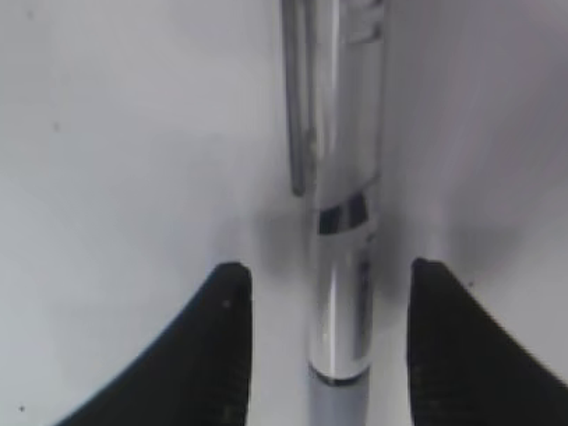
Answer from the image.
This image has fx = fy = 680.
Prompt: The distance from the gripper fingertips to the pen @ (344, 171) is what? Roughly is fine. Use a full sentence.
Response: Measured from the fingertips, the pen @ (344, 171) is 3 cm away.

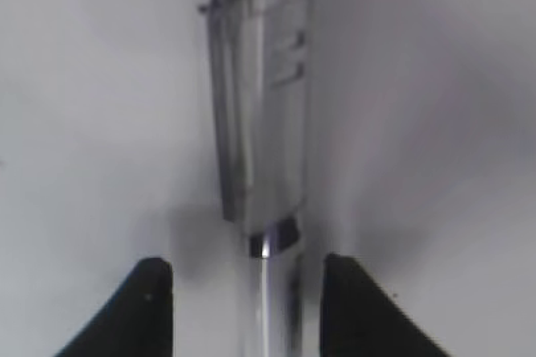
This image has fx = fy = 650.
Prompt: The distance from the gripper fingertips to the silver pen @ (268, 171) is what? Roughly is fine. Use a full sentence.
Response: Measured from the fingertips, the silver pen @ (268, 171) is 3 cm away.

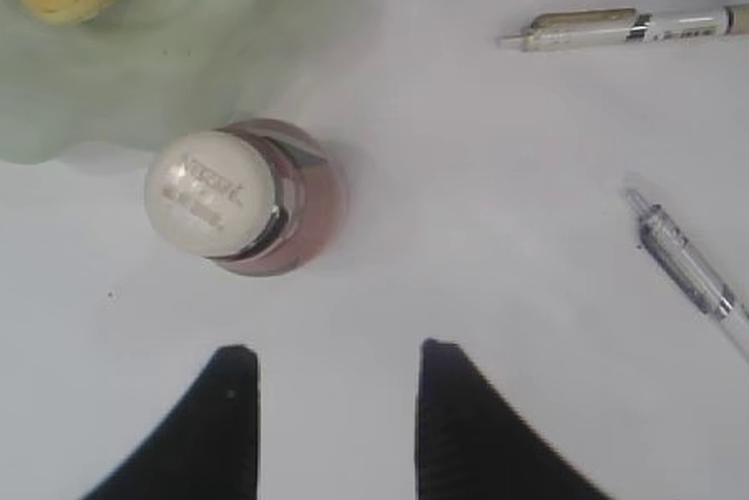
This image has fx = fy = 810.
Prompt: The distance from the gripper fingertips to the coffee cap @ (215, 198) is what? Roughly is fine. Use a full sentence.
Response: Measured from the fingertips, the coffee cap @ (215, 198) is 9 cm away.

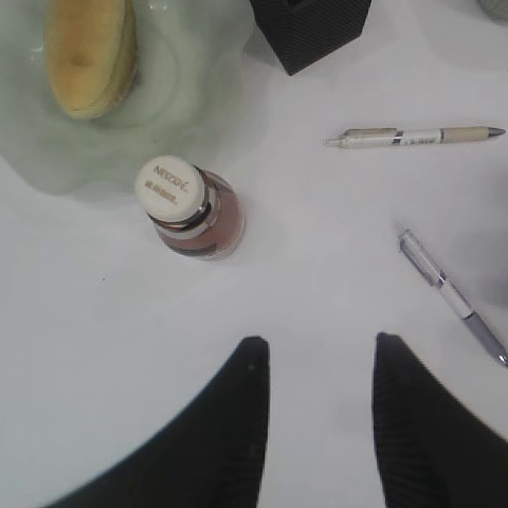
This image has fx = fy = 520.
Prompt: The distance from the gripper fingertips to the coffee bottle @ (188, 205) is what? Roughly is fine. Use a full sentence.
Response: Measured from the fingertips, the coffee bottle @ (188, 205) is 16 cm away.

